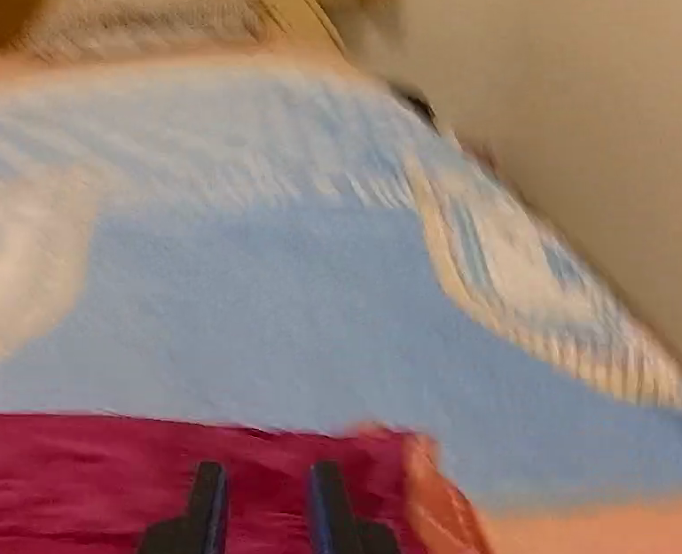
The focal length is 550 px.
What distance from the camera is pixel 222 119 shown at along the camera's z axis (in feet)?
2.119

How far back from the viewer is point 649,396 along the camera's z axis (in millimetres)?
287

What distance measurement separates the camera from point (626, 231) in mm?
1356

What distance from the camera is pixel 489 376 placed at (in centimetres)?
28.6

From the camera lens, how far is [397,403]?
0.262m

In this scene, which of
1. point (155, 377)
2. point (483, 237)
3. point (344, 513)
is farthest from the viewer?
point (483, 237)

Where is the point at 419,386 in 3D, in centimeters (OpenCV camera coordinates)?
(4.1, 5.5, 27.4)

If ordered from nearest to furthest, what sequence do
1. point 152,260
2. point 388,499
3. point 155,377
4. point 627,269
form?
point 388,499, point 155,377, point 152,260, point 627,269

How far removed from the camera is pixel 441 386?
0.904 ft

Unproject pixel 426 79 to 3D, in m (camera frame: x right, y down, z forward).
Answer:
(0.302, -0.674, 1.768)

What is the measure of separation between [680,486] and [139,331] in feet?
1.019

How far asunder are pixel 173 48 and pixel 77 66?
8.80 inches

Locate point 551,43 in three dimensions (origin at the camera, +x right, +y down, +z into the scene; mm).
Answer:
(683, -747, 1541)

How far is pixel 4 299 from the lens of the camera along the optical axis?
1.030 ft

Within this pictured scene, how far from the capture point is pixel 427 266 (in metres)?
0.377

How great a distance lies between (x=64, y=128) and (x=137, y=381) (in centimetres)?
50.5

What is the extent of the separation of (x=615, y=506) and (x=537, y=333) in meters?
0.129

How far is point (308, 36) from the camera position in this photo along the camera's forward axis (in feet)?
4.974

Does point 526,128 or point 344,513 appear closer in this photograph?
point 344,513

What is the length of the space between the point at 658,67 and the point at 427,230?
1.142 meters

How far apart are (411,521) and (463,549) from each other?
2.4cm

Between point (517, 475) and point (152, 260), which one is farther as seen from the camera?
point (152, 260)

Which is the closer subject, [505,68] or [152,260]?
[152,260]
